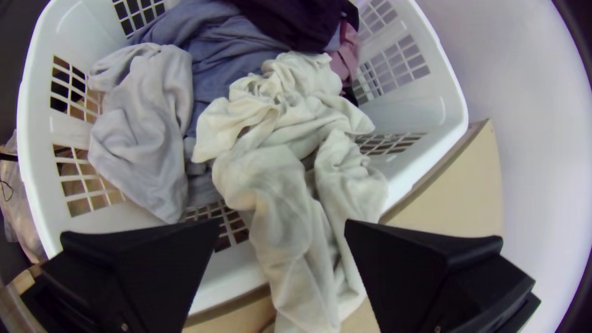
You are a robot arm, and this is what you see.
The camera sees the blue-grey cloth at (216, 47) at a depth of 25.6 centimetres.
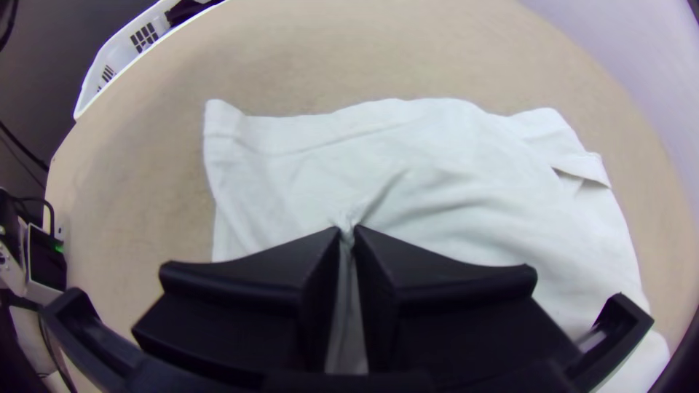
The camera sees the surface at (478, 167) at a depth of 11.8 centimetres.
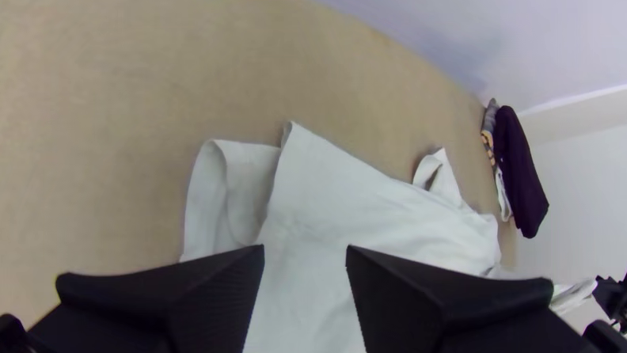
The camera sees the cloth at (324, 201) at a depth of 22.1 centimetres.
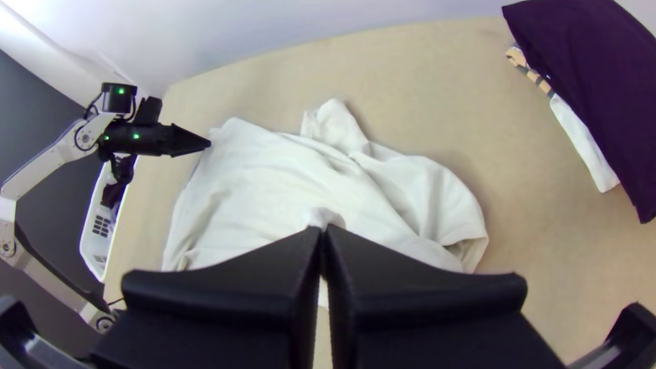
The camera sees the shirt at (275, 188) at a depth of 43.1 centimetres.
